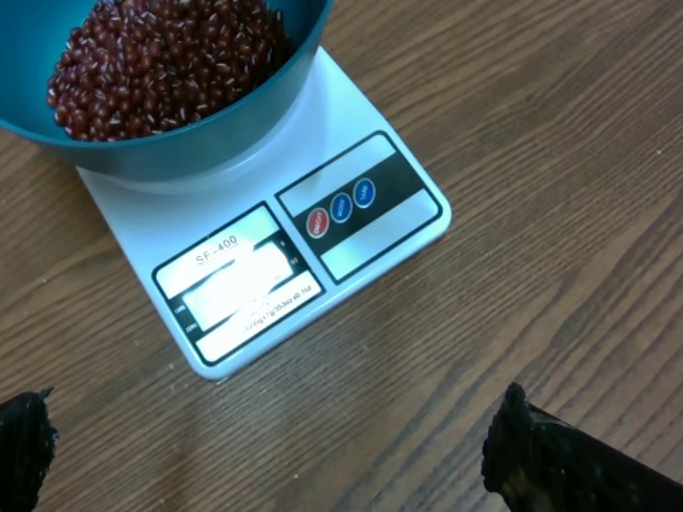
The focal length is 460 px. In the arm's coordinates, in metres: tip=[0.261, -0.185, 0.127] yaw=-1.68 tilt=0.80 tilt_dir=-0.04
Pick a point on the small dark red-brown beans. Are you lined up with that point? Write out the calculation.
Small dark red-brown beans: pixel (162, 64)
Going straight down, the gripper lands at: (295, 422)
Error right in the image ≈ -0.060 m
Error up in the image ≈ 0.158 m
Image right, in the arm's axes = (cos(yaw), sin(yaw)) = (cos(-1.68), sin(-1.68)) = (-0.109, -0.994)
Image up, in the arm's axes = (-sin(yaw), cos(yaw)) = (0.994, -0.109)
Move = error right × image right + error up × image up = -0.060 × (-0.109, -0.994) + 0.158 × (0.994, -0.109) = (0.164, 0.042) m
Goal = tip + move = (0.261, -0.185) + (0.164, 0.042) = (0.425, -0.143) m
Distance to move = √(0.164² + 0.042²) = 0.169 m
Lined up (within 0.02 m)? 0.169 ≥ 0.02, so no
